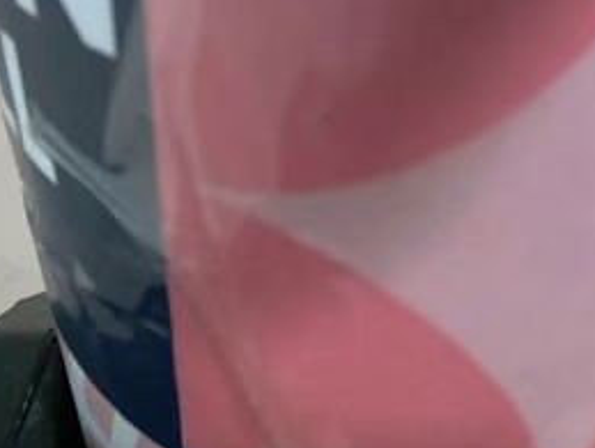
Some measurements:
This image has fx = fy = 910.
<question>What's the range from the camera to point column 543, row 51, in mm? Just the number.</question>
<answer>46</answer>
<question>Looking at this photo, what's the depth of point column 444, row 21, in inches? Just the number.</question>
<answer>1.8</answer>
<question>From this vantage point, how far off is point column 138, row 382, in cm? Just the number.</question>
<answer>5.9</answer>
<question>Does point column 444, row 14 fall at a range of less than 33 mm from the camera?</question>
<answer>no</answer>
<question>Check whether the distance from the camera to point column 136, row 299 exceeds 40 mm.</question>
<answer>yes</answer>
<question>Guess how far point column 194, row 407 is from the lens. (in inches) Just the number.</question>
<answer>2.3</answer>
